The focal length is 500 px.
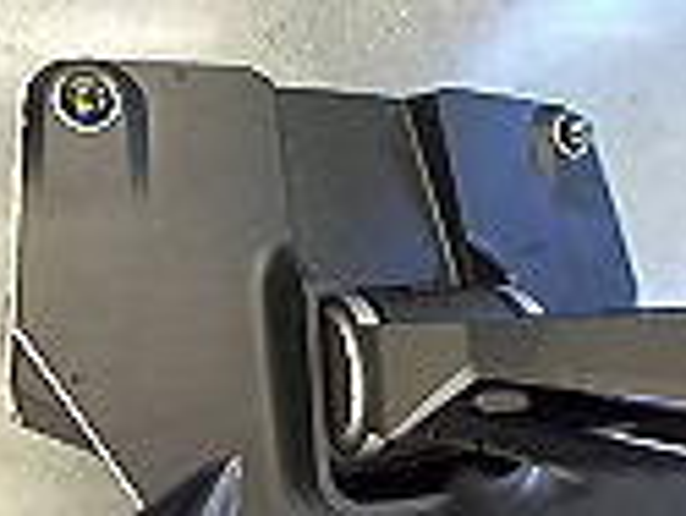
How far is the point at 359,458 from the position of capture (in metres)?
0.44

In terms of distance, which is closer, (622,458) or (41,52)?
(622,458)

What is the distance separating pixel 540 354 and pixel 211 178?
0.31 metres

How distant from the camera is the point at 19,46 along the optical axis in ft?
2.22

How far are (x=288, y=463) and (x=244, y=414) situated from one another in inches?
2.06

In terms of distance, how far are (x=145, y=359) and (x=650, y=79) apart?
1.23m

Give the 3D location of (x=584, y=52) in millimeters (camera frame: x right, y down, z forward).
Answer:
(519, -445, 1115)

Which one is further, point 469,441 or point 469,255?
point 469,255

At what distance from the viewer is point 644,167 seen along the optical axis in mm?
1147

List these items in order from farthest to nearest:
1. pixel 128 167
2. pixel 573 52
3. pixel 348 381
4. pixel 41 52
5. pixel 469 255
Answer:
pixel 573 52 > pixel 41 52 > pixel 469 255 > pixel 128 167 > pixel 348 381

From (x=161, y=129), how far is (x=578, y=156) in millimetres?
492

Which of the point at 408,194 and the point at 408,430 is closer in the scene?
the point at 408,430

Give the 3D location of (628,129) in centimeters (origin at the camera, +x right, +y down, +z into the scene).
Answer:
(62.7, -28.5, 114.7)

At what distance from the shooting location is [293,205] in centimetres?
50.4

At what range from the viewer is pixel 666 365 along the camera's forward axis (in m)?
0.21

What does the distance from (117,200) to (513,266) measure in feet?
1.34

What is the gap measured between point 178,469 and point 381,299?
0.670ft

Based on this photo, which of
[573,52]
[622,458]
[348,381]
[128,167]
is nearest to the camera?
[622,458]

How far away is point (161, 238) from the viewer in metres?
0.42

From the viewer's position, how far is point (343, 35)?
2.893 ft

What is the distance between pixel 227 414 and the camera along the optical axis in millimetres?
394

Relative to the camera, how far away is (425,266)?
21.82 inches

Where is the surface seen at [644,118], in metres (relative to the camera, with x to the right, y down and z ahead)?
(0.665, -0.310, 1.153)
